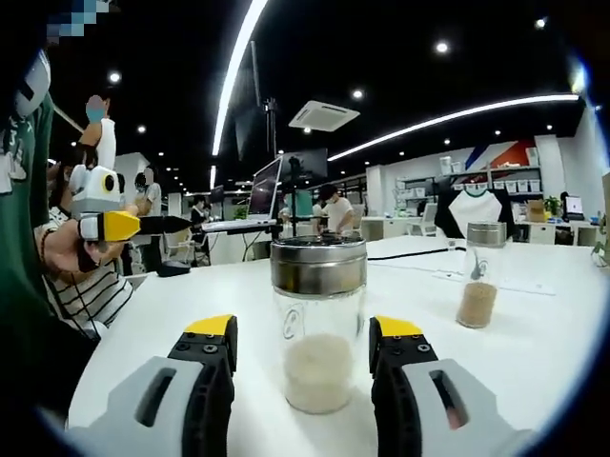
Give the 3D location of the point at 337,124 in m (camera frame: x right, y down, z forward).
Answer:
(0.606, -1.832, 3.182)

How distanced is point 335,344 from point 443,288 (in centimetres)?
29.9

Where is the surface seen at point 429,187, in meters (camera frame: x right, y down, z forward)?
(2.351, -0.763, 3.177)

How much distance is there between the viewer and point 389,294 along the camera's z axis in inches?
11.64

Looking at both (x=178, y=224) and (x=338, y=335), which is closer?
(x=338, y=335)

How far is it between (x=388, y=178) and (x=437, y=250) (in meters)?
6.23

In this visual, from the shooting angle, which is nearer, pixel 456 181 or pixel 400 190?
pixel 456 181

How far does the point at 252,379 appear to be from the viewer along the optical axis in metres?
0.13

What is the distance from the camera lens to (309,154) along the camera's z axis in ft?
6.69

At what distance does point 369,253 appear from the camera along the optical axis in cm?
63.9

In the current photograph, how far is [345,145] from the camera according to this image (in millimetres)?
4793

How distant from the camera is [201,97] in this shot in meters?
2.28

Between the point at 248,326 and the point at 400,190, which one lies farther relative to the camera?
the point at 400,190

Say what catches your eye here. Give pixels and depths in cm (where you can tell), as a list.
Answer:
- glossy white counter (534, 352)
- silver cap (486, 234)
- brushed silver metal lid (319, 276): 8.7 cm

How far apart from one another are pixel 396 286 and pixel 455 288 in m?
0.11

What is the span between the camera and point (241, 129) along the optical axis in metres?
0.92

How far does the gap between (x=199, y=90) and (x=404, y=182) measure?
562.6 centimetres

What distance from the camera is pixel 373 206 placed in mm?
5857
